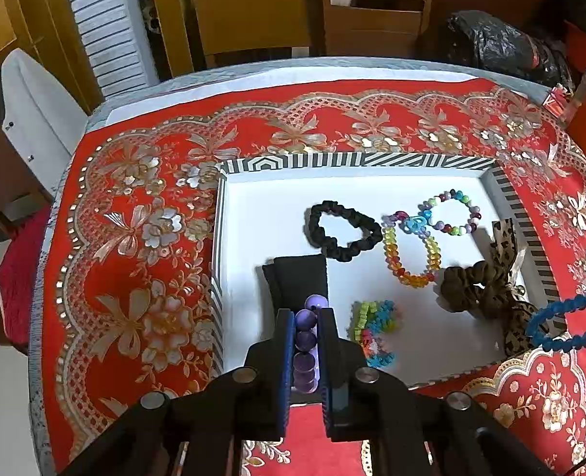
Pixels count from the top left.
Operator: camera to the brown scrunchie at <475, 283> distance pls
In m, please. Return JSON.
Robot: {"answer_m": 0.240}
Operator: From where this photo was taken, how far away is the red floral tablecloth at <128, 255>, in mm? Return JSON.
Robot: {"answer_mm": 278}
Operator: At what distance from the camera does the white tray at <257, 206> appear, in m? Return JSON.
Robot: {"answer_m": 0.304}
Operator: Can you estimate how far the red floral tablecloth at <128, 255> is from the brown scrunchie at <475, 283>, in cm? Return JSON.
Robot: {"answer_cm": 34.8}
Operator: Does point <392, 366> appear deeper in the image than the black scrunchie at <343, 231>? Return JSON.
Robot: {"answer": false}
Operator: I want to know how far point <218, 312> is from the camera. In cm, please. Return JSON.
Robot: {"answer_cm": 22.5}
